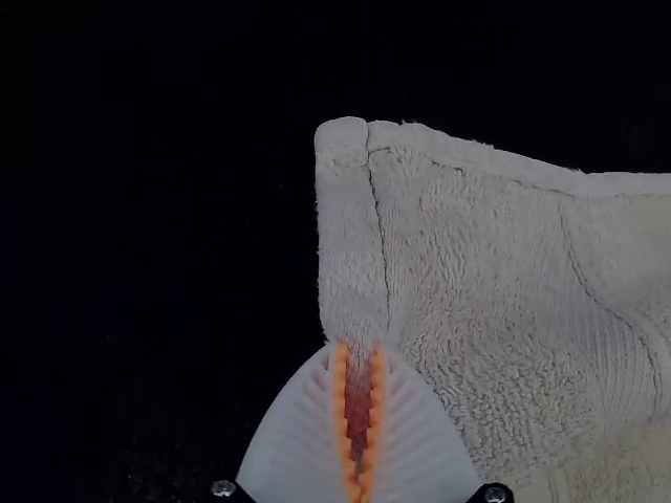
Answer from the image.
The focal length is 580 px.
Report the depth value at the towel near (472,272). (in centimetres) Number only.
16.3

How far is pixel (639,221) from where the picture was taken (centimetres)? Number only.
17.9

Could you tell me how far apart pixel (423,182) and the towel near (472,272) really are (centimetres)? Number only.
3.0

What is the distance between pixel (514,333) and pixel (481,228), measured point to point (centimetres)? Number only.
3.2

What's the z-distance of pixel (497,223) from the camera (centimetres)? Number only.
16.9

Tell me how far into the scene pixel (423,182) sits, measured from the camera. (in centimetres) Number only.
16.8

